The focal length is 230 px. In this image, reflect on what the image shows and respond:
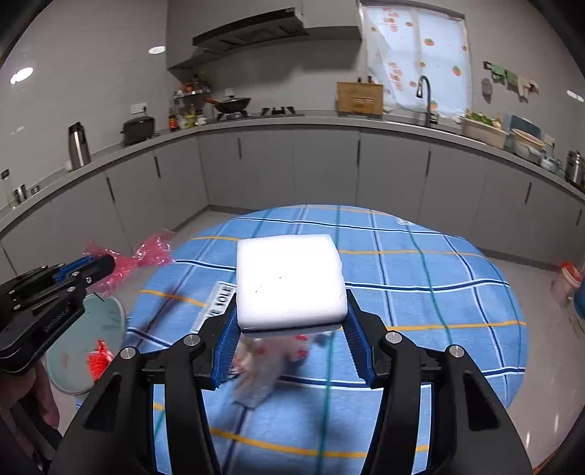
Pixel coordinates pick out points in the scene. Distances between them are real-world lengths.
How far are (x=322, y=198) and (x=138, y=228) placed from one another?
126.5cm

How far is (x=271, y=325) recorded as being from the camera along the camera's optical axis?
100 millimetres

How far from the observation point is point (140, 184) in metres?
1.21

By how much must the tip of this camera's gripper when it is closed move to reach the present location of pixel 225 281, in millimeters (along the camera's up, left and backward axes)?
(-27, 99, -203)

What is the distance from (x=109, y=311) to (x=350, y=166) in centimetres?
135.3

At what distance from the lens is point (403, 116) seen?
4.699 feet

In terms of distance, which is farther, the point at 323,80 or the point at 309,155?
the point at 323,80

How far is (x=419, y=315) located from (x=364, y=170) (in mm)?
1179

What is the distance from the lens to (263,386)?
18.2 centimetres

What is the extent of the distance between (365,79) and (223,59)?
1383 mm

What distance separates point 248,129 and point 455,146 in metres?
1.34

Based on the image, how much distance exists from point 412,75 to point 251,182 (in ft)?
5.28

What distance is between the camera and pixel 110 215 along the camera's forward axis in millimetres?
1037

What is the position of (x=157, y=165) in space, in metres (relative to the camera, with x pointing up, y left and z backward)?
(0.511, 0.906, -1.300)

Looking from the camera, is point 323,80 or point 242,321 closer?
point 242,321

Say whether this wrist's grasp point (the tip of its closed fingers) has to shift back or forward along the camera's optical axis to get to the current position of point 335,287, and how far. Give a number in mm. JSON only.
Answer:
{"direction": "back", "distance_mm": 20}

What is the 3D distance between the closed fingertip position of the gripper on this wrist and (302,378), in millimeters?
136

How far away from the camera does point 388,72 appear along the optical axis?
129.3 centimetres

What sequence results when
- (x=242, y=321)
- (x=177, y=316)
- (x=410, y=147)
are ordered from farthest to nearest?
(x=410, y=147)
(x=177, y=316)
(x=242, y=321)

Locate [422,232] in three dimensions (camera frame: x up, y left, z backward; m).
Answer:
(0.015, -0.277, -0.412)

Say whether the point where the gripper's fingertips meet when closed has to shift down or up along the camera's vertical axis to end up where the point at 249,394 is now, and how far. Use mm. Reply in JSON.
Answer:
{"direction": "down", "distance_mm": 105}

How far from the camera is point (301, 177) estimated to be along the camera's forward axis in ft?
4.81

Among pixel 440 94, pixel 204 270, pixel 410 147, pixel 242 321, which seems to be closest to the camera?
pixel 242 321

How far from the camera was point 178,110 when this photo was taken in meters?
1.81

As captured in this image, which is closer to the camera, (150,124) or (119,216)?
(119,216)

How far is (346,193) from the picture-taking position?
55.32 inches

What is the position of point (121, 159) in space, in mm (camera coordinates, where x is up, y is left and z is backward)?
(486, 1011, -1018)
